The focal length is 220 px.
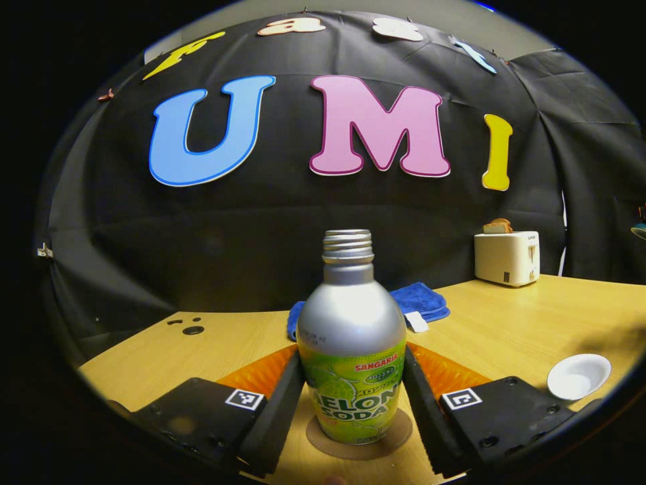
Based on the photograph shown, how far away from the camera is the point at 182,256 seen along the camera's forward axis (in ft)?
1.48

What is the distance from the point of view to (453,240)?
0.52 meters

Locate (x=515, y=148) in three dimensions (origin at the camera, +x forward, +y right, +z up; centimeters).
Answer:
(47.9, 69.2, 41.3)

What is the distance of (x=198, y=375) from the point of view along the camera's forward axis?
20.7 centimetres

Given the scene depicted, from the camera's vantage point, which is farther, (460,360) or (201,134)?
(201,134)

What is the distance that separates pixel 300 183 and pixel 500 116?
79.0 centimetres

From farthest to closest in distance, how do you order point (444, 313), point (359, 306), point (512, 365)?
point (444, 313)
point (512, 365)
point (359, 306)

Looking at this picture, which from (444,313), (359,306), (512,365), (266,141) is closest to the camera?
(359,306)

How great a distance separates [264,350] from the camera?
29.8 cm

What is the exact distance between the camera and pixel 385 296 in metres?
0.11

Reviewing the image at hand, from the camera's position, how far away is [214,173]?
41.9 centimetres

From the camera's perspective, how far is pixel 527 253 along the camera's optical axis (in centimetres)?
37.1

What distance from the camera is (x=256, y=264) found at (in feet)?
1.55

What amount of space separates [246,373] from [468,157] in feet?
2.29

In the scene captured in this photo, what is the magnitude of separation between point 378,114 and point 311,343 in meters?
0.55

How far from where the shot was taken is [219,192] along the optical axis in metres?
0.43

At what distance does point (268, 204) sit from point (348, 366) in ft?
1.38

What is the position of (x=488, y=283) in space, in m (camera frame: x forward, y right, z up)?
(0.491, 0.488, -0.139)

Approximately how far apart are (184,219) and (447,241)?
0.68m

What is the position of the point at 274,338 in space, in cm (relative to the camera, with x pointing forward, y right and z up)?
(34.6, -9.3, -19.3)

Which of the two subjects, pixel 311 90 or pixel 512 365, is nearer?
pixel 512 365
